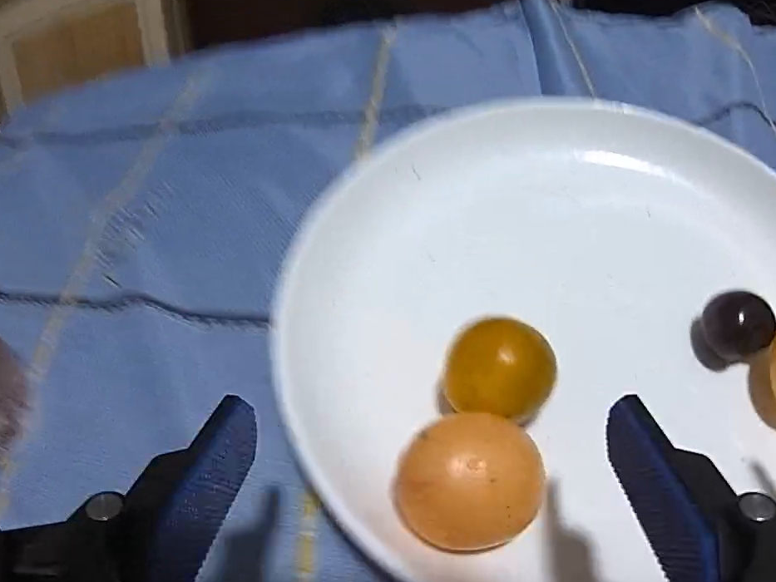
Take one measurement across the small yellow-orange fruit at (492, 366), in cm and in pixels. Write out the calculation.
Actual size ≈ 3.6 cm
Opposite edges: (446, 358), (555, 378)
Size in the image = sqrt((555 - 446)^2 + (378 - 358)^2) = 111 px
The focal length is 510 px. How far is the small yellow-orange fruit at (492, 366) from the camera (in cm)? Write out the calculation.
Distance from the camera = focal length * actual size / size in the image = 510 * 3.6 / 111 = 16.5 cm
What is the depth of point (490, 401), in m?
0.155
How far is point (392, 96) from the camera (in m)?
0.338
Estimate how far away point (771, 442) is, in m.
0.160
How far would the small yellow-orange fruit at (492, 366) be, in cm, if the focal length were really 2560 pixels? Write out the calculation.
Distance from the camera = focal length * actual size / size in the image = 2560 * 3.6 / 111 = 83.0 cm
